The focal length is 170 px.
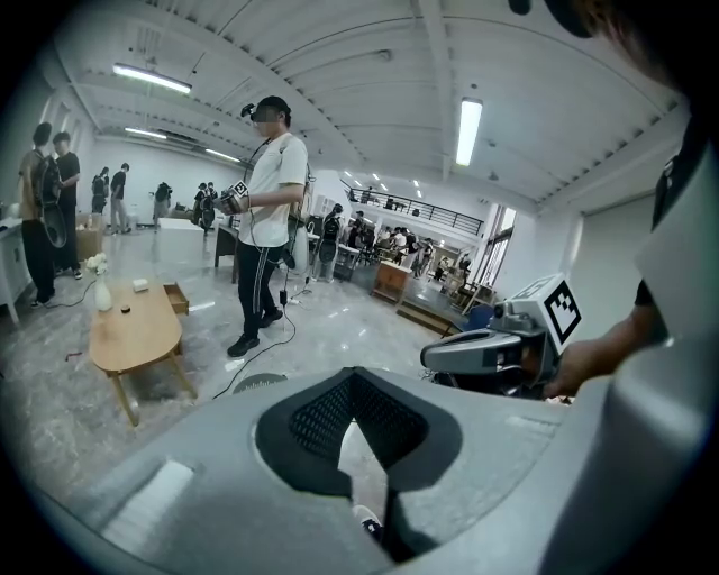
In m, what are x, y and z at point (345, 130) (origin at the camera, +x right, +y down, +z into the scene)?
(-0.178, -2.817, 2.467)

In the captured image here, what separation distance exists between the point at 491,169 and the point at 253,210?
10.905ft

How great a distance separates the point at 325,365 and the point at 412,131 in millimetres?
3309

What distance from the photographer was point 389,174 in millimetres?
3344

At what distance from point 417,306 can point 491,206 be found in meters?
3.69

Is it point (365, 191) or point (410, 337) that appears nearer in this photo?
point (410, 337)

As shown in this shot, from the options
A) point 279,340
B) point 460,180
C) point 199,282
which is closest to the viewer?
point 279,340

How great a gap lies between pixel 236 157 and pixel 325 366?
6566mm

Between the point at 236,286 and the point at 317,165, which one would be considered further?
the point at 317,165

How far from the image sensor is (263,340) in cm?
140.3

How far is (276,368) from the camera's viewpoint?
1177 millimetres

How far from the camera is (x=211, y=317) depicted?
1397 millimetres

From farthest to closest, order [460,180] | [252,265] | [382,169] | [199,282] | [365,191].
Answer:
[365,191], [382,169], [460,180], [199,282], [252,265]

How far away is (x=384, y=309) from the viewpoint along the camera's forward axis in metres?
2.98

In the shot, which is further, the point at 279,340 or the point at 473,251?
the point at 473,251

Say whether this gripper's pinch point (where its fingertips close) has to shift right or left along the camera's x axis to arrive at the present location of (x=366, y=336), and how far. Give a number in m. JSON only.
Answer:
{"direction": "right", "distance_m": 0.132}

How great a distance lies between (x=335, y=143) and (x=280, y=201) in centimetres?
302.5

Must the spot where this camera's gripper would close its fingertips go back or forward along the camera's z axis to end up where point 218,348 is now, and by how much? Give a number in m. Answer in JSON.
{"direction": "forward", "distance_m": 1.001}

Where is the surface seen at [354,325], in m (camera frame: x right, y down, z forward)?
(-0.011, 0.527, 2.184)

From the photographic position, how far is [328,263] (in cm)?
337.7

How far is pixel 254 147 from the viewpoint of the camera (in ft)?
11.66

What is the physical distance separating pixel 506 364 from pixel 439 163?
12.126 feet

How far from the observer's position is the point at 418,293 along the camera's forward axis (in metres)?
3.83

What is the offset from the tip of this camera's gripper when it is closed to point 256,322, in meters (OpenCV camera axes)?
(-0.771, 0.241, 1.085)

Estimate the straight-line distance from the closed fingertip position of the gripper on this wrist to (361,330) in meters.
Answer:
2.07

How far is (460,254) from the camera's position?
456.2cm

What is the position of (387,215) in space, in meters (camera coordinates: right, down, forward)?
(0.978, -2.163, 4.974)
